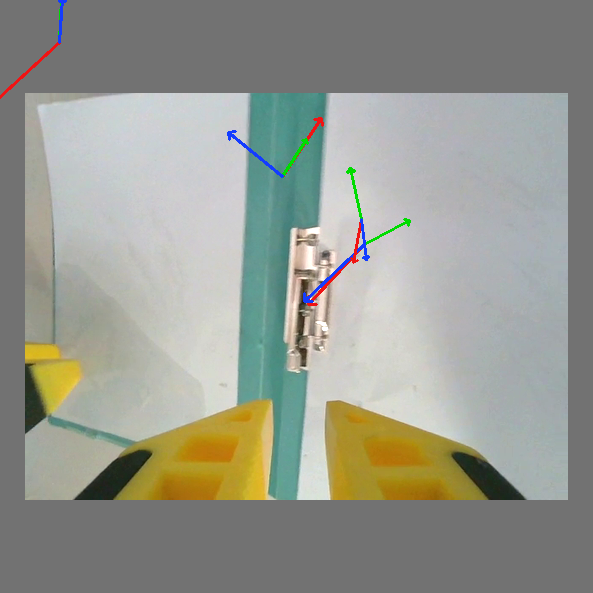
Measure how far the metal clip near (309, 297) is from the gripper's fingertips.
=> The gap between the jaw tips and the metal clip near (309, 297) is about 0.14 metres.
